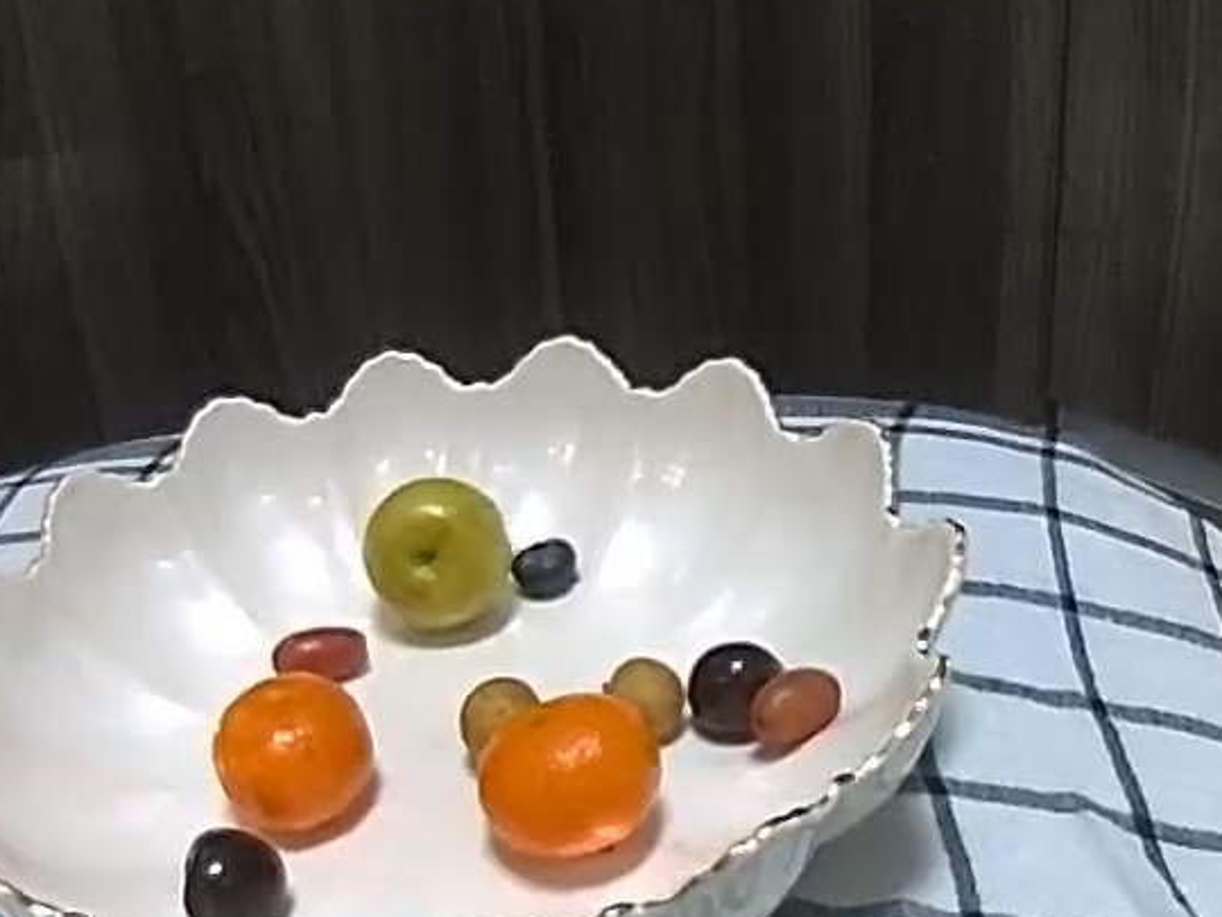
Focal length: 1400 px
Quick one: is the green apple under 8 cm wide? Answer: yes
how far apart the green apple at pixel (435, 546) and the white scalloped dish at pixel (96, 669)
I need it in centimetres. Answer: 11.4
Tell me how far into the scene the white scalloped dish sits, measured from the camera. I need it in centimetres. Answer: 40.3
